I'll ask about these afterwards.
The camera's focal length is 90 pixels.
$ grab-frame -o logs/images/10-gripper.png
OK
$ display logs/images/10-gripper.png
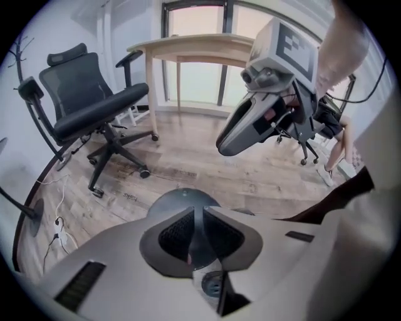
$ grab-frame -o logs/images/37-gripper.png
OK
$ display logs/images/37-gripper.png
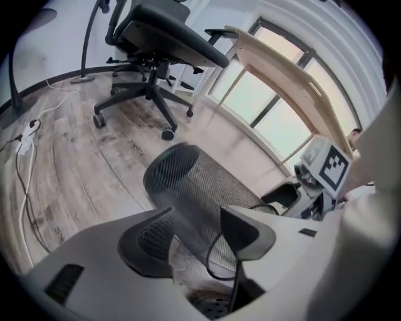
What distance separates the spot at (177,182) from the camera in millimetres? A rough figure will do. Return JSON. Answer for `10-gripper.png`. {"estimate_mm": 555}
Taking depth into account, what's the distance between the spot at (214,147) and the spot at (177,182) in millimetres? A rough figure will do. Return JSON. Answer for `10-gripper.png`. {"estimate_mm": 433}
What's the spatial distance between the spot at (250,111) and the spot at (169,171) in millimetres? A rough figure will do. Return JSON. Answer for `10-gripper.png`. {"estimate_mm": 587}
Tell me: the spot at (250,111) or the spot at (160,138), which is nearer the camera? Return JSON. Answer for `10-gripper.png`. {"estimate": "spot at (250,111)"}
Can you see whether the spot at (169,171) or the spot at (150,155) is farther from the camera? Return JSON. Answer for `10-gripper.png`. {"estimate": "spot at (150,155)"}
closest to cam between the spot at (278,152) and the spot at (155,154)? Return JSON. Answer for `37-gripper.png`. {"estimate": "spot at (155,154)"}
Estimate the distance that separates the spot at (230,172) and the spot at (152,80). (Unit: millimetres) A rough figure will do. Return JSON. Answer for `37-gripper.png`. {"estimate_mm": 731}
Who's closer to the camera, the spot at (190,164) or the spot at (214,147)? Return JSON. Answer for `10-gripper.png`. {"estimate": "spot at (190,164)"}
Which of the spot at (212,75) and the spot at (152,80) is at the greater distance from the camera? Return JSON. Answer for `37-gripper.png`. {"estimate": "spot at (212,75)"}
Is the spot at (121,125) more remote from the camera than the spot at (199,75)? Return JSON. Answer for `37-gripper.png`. {"estimate": false}
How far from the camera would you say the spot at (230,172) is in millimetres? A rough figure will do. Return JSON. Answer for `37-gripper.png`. {"estimate_mm": 553}
